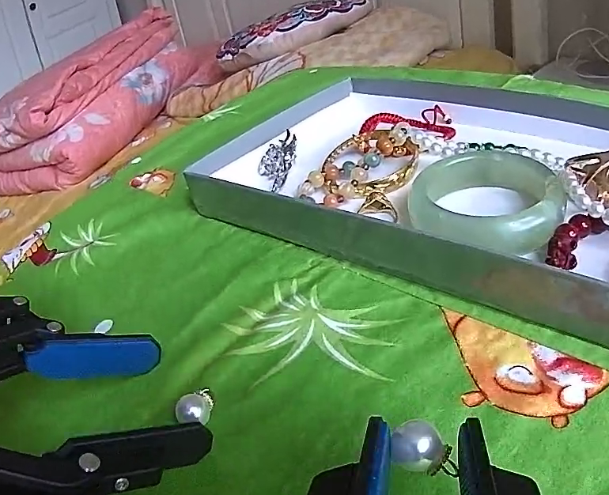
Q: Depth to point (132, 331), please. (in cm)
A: 24.2
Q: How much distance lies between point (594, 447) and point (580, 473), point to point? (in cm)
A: 1.1
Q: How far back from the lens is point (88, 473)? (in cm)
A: 12.4
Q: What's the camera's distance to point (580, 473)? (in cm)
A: 11.9
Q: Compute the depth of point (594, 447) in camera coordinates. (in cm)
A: 12.4
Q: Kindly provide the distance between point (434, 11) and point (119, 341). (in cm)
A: 113.2
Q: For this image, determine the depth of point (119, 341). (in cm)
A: 19.5
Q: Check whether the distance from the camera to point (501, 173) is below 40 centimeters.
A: yes
